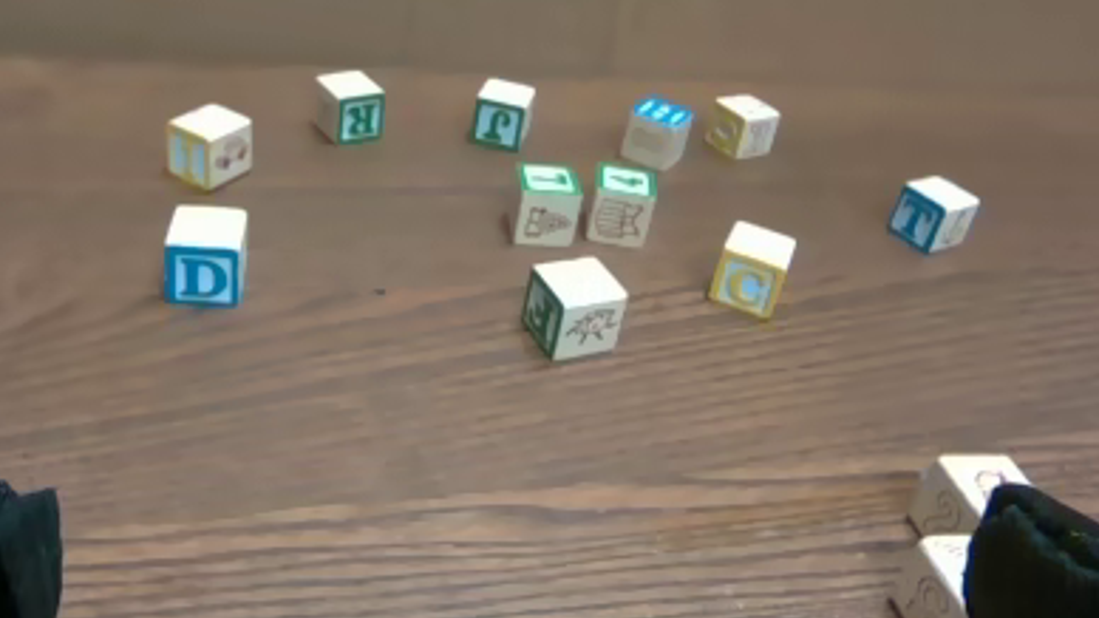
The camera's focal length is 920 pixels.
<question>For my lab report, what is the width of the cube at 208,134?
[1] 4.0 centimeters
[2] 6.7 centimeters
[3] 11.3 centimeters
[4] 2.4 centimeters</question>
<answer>1</answer>
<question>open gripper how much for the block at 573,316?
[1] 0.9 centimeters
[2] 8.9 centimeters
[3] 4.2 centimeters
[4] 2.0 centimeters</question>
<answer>3</answer>
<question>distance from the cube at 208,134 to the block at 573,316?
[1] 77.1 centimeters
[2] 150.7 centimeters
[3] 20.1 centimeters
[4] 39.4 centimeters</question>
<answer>3</answer>
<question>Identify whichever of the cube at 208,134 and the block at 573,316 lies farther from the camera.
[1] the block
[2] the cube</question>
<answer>2</answer>
